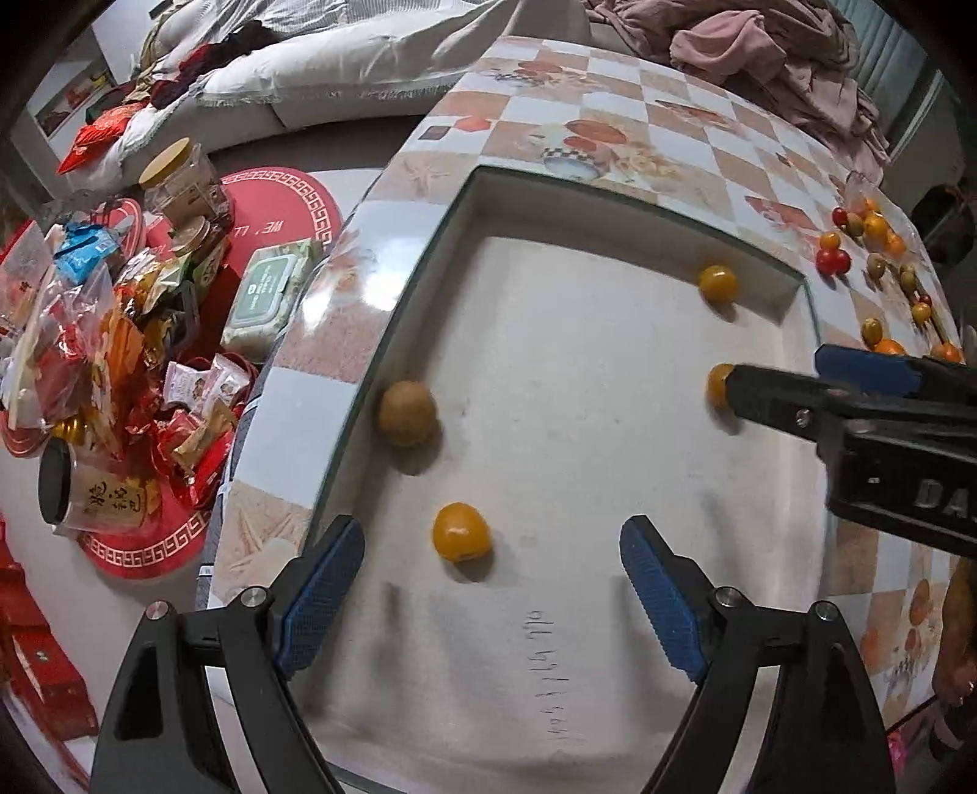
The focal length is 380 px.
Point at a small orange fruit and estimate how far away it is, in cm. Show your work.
Position in the image: (461, 532)
Edge pixels: (451, 503), (468, 561)
Span in pixels = sqrt((468 - 451)**2 + (561 - 503)**2) = 60 px
True span ~ 2.2 cm
Depth = focal length * true span / span in pixels = 380 * 2.2 / 60 = 13.9 cm
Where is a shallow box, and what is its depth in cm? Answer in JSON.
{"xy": [428, 245], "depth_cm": 15.5}
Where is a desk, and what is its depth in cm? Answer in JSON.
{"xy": [672, 141], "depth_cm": 24.5}
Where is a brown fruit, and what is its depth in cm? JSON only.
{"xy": [408, 414], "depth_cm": 14.1}
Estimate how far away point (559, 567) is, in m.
0.139
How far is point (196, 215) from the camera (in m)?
0.395
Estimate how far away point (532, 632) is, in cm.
13.1
